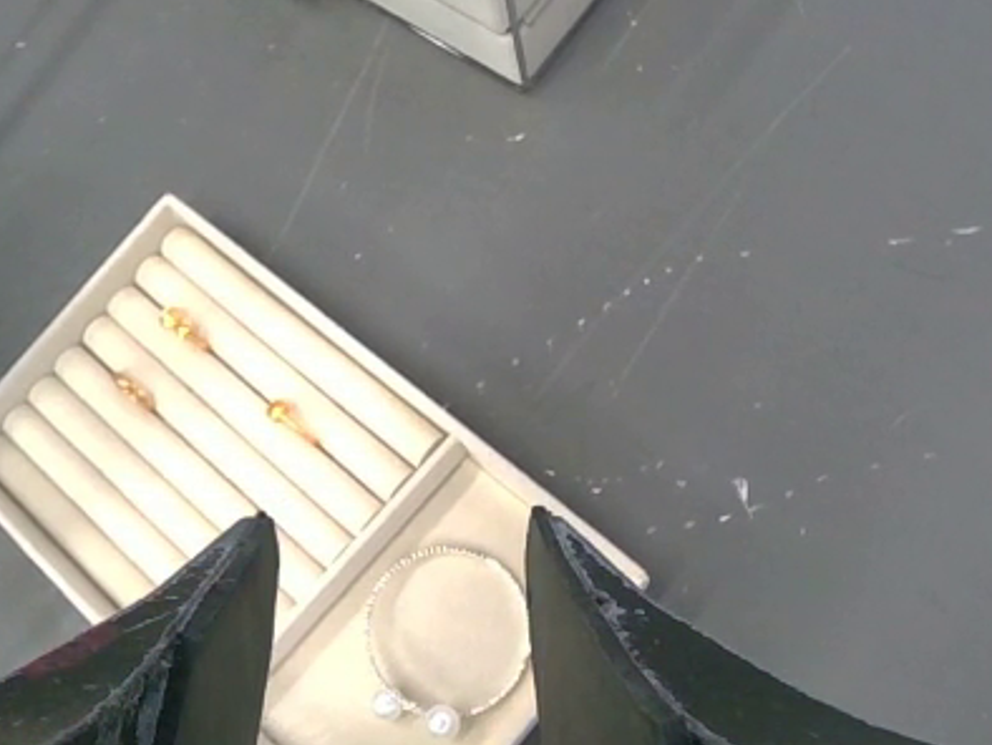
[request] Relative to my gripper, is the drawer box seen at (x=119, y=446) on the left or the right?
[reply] I'm going with left.
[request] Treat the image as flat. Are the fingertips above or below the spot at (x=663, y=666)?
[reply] The fingertips appear above the spot at (x=663, y=666) in the image.
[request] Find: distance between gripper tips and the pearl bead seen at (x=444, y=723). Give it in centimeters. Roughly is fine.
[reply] About 19cm from the pearl bead seen at (x=444, y=723).
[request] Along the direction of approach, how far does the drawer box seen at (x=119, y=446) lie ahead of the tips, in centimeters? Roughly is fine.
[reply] 15cm forward.
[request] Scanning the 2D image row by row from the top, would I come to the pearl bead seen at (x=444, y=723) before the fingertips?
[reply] No.
